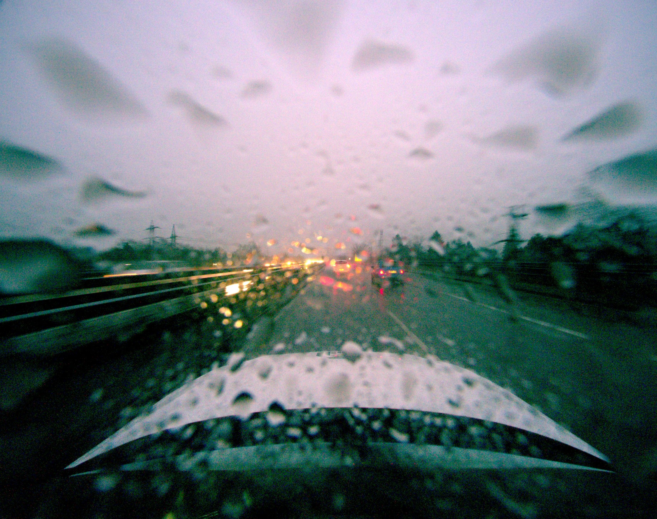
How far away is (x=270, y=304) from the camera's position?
8140 millimetres

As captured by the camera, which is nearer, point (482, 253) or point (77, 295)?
point (77, 295)

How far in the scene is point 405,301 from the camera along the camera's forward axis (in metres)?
13.5

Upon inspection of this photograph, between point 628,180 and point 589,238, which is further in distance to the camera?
point 589,238

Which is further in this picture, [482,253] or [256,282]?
[482,253]

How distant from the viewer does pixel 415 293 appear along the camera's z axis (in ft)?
44.2

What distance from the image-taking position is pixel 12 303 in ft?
11.3

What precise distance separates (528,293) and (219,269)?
42.5 feet

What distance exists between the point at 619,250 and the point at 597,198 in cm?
343

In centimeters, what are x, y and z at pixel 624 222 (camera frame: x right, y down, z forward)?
(1674, -204, 1412)

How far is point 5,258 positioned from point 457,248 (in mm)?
41910

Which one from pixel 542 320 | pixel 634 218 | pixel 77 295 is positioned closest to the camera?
pixel 77 295

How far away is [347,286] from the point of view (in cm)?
2343

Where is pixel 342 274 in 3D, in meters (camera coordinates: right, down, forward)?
(0.88, 1.53, 23.52)

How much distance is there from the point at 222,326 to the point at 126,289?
2.23 m

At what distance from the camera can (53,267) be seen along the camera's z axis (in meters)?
15.6

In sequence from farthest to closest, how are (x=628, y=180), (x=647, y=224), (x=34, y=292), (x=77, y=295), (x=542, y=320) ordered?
(x=628, y=180) → (x=647, y=224) → (x=542, y=320) → (x=77, y=295) → (x=34, y=292)

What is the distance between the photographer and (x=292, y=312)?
7122 millimetres

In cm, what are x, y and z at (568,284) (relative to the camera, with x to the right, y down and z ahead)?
(912, 102, 953)

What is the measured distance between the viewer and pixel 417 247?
13479 millimetres

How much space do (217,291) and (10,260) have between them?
829 inches

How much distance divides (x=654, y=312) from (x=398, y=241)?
29.6 ft

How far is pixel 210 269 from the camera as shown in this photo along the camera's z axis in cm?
806
